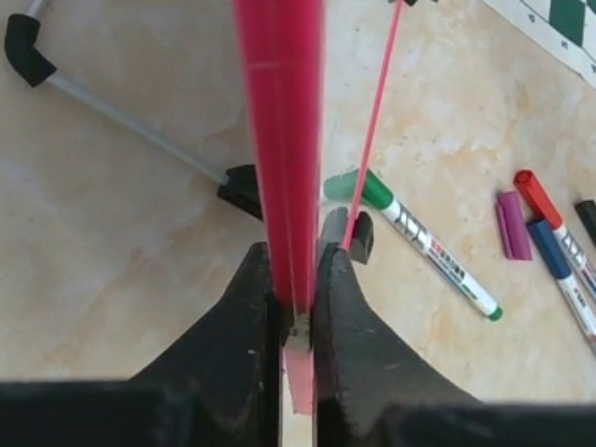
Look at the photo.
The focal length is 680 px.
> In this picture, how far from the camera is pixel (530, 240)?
41.2 cm
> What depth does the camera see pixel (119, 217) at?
25.8 cm
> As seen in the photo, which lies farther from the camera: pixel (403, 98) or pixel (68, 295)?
Pixel (403, 98)
